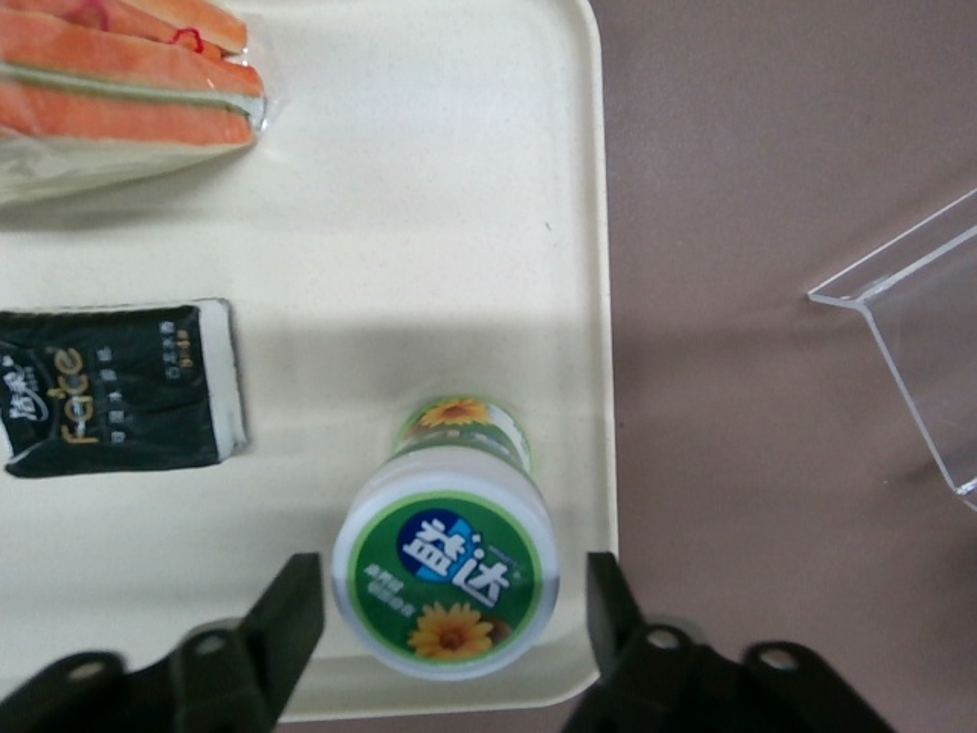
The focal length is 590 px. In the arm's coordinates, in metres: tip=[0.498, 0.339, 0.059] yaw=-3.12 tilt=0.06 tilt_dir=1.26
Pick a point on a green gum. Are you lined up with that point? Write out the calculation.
Green gum: at (446, 568)
Going straight down, the gripper lands at: (458, 569)
Gap right in the picture ≈ -0.001 m
Gap up in the picture ≈ 0.010 m
Picture right, in the arm's axes = (cos(yaw), sin(yaw)) = (cos(-3.12), sin(-3.12)) = (-1.000, -0.022)
Picture up, in the arm's axes = (-sin(yaw), cos(yaw)) = (0.022, -1.000)
Move = gap right × picture right + gap up × picture up = -0.001 × (-1.000, -0.022) + 0.010 × (0.022, -1.000) = (0.001, -0.010) m
Goal = tip + move = (0.498, 0.339) + (0.001, -0.010) = (0.499, 0.329) m
Distance to move = √(0.001² + (-0.010)²) = 0.010 m
Lined up (within 0.02 m)? 0.010 < 0.02, so yes
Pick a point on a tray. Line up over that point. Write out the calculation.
Tray: at (458, 229)
Going straight down, the gripper lands at: (458, 569)
Gap right in the picture ≈ -0.002 m
Gap up in the picture ≈ 0.091 m
Picture right, in the arm's axes = (cos(yaw), sin(yaw)) = (cos(-3.12), sin(-3.12)) = (-1.000, -0.022)
Picture up, in the arm's axes = (-sin(yaw), cos(yaw)) = (0.022, -1.000)
Move = gap right × picture right + gap up × picture up = -0.002 × (-1.000, -0.022) + 0.091 × (0.022, -1.000) = (0.004, -0.091) m
Goal = tip + move = (0.498, 0.339) + (0.004, -0.091) = (0.502, 0.248) m
Distance to move = √(0.004² + (-0.091)²) = 0.091 m
Already lined up (within 0.02 m)? 0.091 ≥ 0.02, so no
